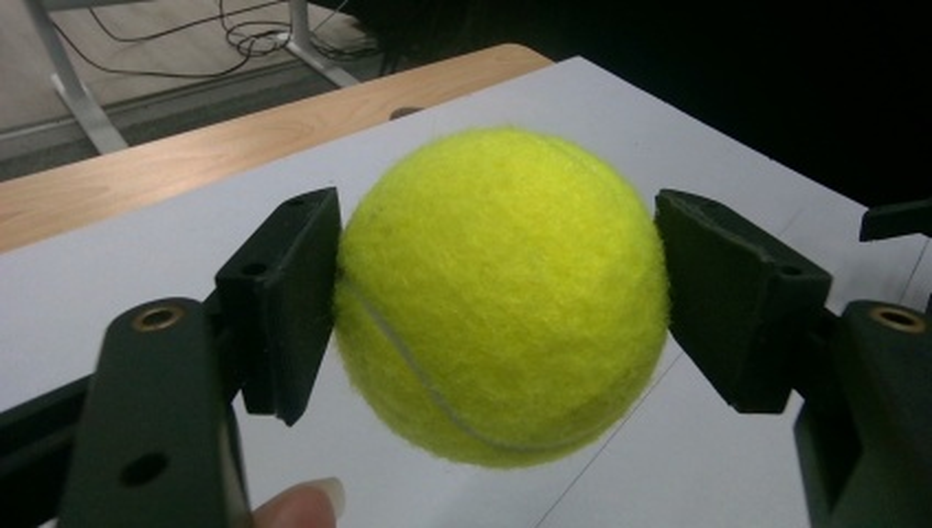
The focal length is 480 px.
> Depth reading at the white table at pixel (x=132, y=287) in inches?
10.3
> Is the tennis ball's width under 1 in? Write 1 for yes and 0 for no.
0
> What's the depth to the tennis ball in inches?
3.2
